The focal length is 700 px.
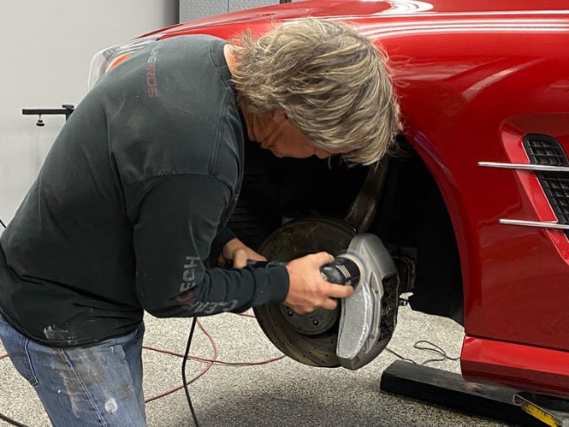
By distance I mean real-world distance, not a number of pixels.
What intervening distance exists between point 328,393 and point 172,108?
152 centimetres

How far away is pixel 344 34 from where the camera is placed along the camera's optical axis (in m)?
1.08

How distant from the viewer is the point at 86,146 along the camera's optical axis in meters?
1.13

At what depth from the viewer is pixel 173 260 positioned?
108cm

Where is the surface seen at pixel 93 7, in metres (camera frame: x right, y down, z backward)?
(-1.02, -1.11, -3.76)

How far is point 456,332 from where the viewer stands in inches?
117

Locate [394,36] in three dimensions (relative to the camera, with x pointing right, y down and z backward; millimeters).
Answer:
(205, -329, -1294)

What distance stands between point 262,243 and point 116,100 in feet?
2.15

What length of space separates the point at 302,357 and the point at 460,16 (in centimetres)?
87

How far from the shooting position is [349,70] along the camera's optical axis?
1.04 meters

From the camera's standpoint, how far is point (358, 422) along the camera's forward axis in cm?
213

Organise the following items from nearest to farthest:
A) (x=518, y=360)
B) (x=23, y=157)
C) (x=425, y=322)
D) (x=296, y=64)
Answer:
(x=296, y=64)
(x=518, y=360)
(x=425, y=322)
(x=23, y=157)

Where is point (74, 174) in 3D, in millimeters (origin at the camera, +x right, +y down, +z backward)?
(-343, -64, -1148)

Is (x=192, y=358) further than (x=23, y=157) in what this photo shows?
No

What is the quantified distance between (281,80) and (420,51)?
34 centimetres

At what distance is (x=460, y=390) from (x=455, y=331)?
78 cm

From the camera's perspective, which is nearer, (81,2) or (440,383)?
(440,383)

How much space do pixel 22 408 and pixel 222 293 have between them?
125 cm

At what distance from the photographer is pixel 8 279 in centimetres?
128

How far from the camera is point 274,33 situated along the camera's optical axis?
1110 mm

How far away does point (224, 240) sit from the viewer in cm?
153

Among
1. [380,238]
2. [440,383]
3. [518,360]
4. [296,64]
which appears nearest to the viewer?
[296,64]
